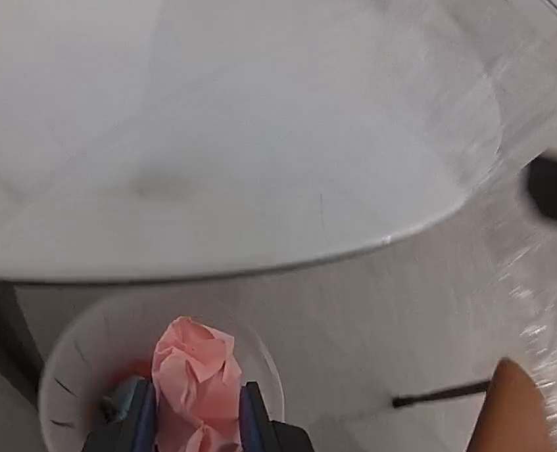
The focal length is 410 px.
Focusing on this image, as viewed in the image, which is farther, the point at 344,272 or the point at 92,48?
the point at 344,272

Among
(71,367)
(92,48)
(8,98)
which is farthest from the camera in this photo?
(71,367)

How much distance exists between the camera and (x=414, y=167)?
0.314 metres

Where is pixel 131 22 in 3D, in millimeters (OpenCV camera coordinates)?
(-110, -176, 291)

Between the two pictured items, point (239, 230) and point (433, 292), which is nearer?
point (239, 230)

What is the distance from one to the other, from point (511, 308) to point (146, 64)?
5.594 feet

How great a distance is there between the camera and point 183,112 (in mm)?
247

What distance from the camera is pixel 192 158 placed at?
22.9 cm

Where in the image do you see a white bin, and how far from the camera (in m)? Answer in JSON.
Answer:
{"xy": [72, 393], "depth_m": 0.375}

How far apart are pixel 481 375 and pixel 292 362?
2.501 feet

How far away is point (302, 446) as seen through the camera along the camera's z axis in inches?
3.24

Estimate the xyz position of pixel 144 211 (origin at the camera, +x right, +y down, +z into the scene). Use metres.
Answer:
(-0.067, -0.008, 0.198)

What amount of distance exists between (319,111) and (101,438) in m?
0.273

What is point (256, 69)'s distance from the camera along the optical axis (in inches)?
11.97

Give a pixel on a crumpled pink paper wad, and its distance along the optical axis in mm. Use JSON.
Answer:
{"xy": [196, 393], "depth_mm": 109}

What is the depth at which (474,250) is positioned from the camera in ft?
5.116

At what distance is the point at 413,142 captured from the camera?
13.18 inches

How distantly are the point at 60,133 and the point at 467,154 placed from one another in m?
0.356

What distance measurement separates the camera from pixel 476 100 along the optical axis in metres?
0.473
